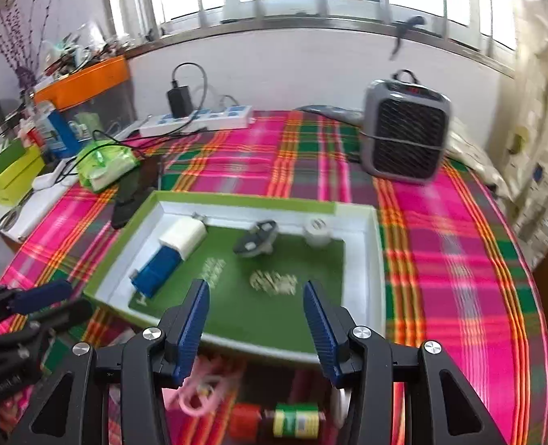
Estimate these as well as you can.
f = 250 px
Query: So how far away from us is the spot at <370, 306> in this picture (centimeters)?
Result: 18.2 centimeters.
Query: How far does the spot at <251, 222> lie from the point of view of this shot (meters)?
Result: Close to 0.261 meters.
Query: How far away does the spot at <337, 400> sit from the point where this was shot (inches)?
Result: Maybe 4.7 inches.
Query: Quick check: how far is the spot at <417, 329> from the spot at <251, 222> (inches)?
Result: Looks like 7.6 inches.
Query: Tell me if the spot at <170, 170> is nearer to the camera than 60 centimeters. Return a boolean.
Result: true
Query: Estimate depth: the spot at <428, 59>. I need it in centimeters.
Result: Depth: 36.9 centimeters.
